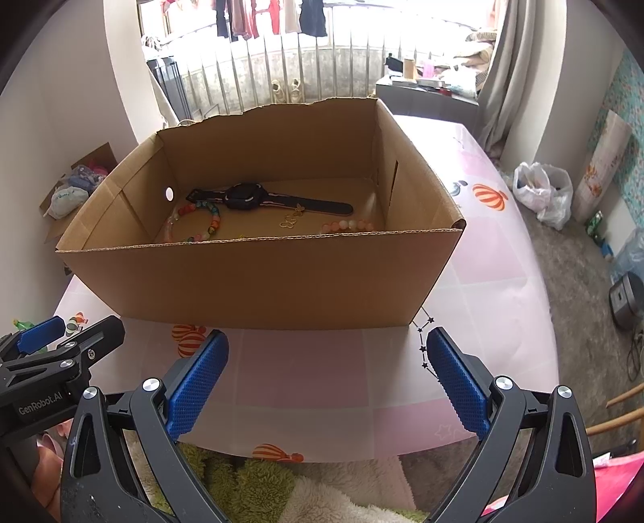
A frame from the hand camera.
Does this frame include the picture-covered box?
No
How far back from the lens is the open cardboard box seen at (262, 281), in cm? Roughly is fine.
~13 cm
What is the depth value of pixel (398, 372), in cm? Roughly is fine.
~17 cm
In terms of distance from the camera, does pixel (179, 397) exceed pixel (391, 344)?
No
